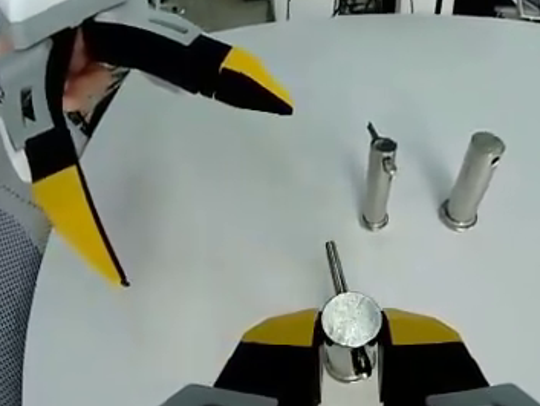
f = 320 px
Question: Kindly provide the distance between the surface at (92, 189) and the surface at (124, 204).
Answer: about 49 millimetres

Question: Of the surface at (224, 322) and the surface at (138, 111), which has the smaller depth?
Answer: the surface at (224, 322)

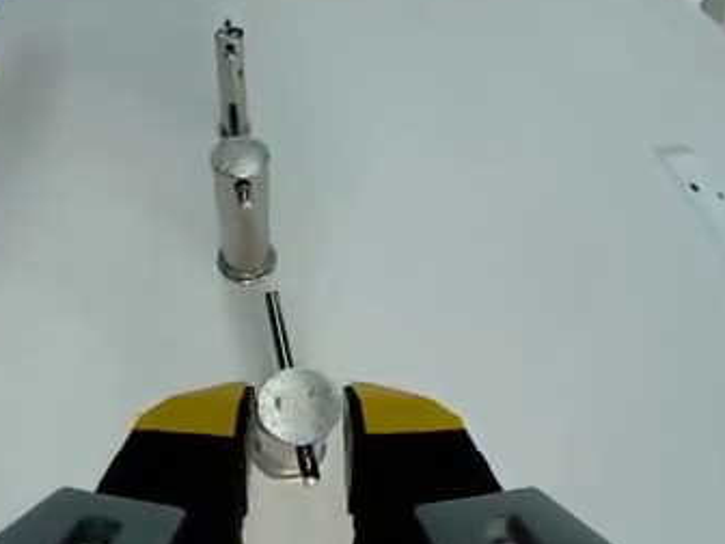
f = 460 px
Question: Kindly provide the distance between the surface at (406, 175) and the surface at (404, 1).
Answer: about 229 millimetres

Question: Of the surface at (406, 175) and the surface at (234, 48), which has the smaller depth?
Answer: the surface at (234, 48)

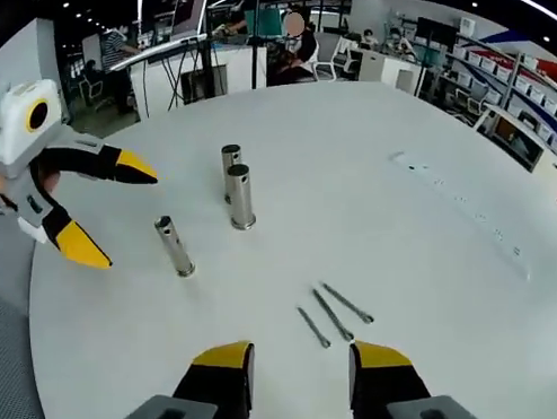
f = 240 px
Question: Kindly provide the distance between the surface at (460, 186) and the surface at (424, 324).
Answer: about 283 millimetres

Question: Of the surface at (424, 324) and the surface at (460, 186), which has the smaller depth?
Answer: the surface at (424, 324)

